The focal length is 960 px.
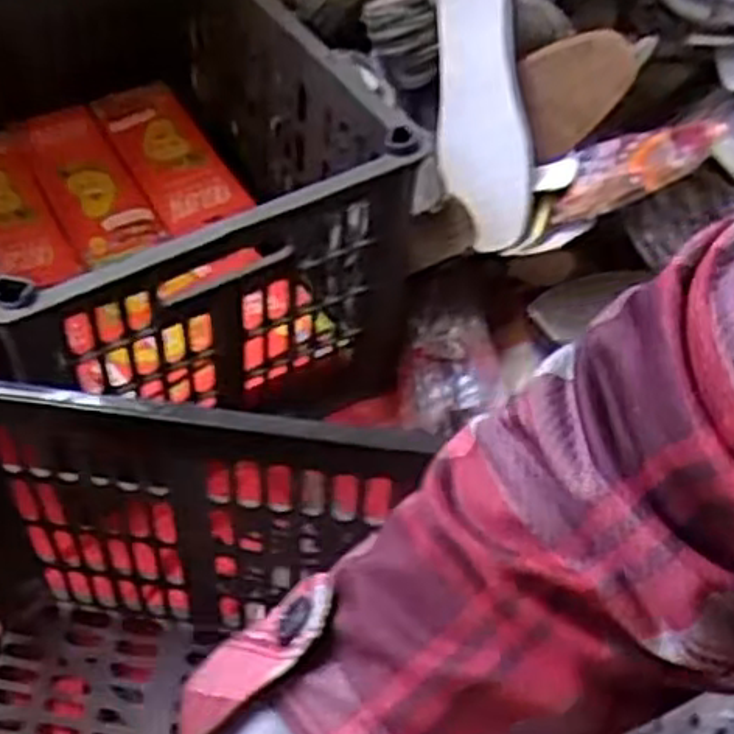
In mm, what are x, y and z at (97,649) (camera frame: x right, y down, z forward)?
(-211, 221, 721)

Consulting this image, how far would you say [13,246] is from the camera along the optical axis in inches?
36.04

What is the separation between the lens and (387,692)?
0.279 metres

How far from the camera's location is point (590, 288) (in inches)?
32.75

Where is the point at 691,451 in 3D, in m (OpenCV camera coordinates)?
(0.080, 0.022, 0.251)

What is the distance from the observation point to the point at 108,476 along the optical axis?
0.605 meters

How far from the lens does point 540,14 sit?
33.15 inches

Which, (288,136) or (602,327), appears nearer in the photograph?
(602,327)

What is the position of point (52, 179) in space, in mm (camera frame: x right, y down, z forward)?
(-331, -197, 988)

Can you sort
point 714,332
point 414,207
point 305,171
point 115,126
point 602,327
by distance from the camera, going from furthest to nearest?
1. point 115,126
2. point 305,171
3. point 414,207
4. point 602,327
5. point 714,332

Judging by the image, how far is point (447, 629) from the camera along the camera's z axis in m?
0.281

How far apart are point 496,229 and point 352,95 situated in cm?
16.2

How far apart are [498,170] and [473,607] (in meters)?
0.592

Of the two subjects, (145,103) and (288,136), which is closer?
(288,136)

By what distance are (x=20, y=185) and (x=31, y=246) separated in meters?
0.093

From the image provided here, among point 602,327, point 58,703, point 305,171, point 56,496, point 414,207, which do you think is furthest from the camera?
point 305,171

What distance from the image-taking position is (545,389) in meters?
0.295

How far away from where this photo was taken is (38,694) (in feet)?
2.281

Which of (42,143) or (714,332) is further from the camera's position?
(42,143)

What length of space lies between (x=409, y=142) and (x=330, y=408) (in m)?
0.296

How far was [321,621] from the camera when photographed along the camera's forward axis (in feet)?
0.955

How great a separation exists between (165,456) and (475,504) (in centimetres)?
32.8

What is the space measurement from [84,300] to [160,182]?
39.6 cm
